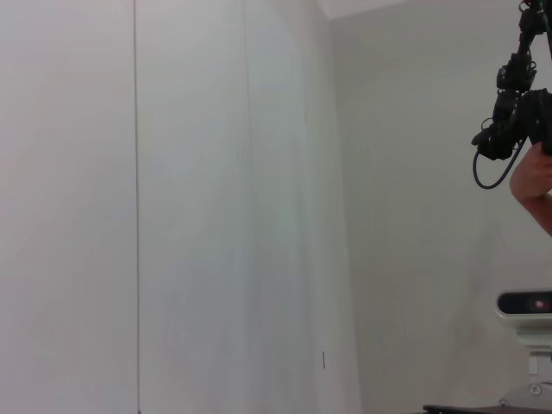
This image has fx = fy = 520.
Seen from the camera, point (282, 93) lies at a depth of 1.211 m.
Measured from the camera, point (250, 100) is 1.030 m away.
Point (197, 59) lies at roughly 0.847 m from the camera.
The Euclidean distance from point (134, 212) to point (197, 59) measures 0.320 m.
